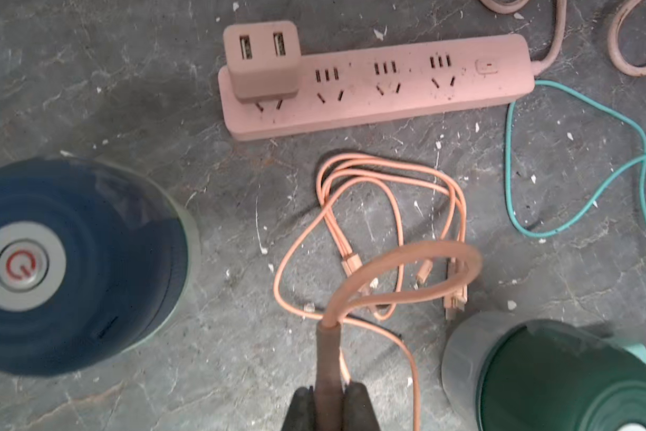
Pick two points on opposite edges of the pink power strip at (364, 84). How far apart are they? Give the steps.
True size: about 22.7 cm
Endpoints: (223, 105), (531, 61)
Size in the image = sqrt((531 - 223)^2 + (105 - 61)^2) = 311 px
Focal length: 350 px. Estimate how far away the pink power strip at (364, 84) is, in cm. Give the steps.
Distance = focal length * true size / size in the image = 350 * 22.7 / 311 = 25.5 cm
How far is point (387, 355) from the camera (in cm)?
26.0
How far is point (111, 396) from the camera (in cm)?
23.0
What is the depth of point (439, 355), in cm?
26.6
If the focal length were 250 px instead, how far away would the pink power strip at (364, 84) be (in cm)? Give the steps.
Distance = focal length * true size / size in the image = 250 * 22.7 / 311 = 18.2 cm
